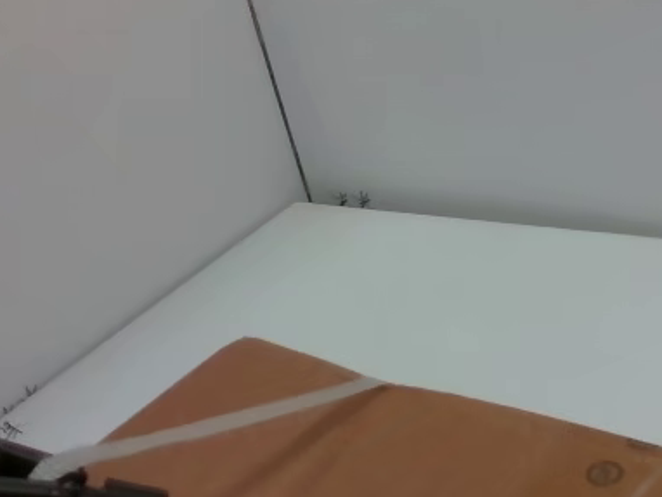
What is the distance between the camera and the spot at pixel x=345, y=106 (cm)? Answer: about 98.3 cm
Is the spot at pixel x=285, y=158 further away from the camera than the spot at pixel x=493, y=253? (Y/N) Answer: Y
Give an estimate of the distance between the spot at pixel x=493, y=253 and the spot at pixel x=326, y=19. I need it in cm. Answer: about 26.5 cm
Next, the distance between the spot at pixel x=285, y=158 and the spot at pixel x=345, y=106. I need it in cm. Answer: about 12.4 cm
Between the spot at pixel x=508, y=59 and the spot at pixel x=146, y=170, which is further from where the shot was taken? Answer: the spot at pixel x=146, y=170
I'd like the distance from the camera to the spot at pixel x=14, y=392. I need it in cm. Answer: about 88.0 cm
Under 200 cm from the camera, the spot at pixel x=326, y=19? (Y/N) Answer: Y
